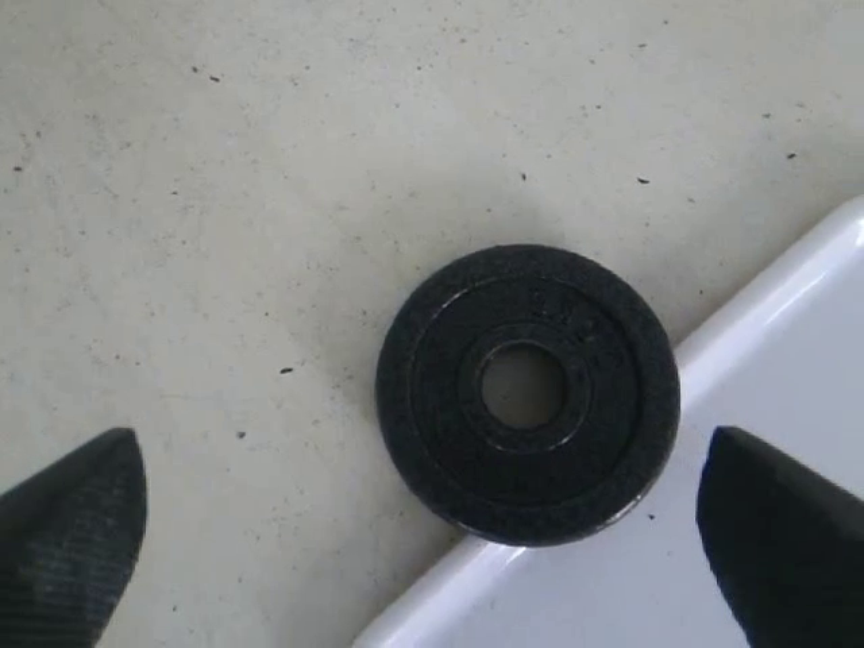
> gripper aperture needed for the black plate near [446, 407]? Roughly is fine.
0.09 meters
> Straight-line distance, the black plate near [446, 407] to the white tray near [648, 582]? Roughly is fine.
0.09 meters
